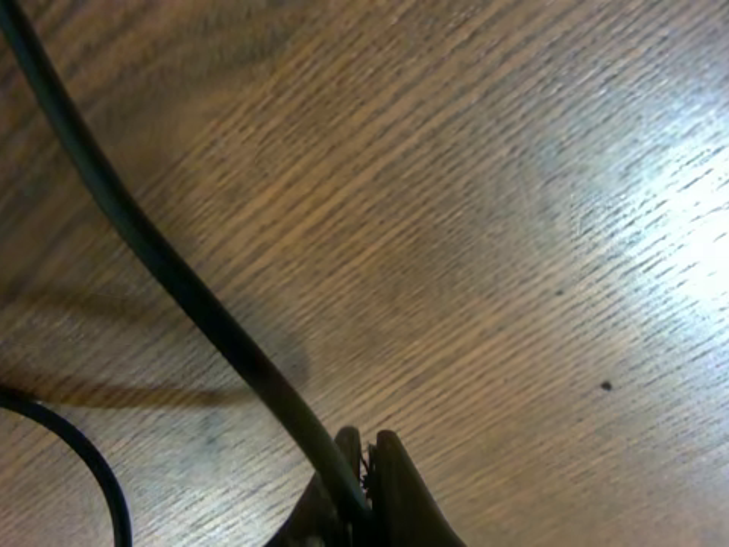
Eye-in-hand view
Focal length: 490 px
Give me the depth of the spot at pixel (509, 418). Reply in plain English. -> 12.4 centimeters, roughly.
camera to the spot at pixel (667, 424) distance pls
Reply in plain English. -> 12.6 centimeters from the camera.
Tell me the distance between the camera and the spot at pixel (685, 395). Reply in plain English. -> The spot at pixel (685, 395) sits about 12.2 centimeters away.
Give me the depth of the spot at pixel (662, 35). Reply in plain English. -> The camera is 8.8 centimeters from the spot at pixel (662, 35).
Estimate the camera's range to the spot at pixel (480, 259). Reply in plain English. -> Roughly 10.6 centimeters from the viewpoint.
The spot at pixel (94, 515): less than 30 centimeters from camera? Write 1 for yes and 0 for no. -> 1
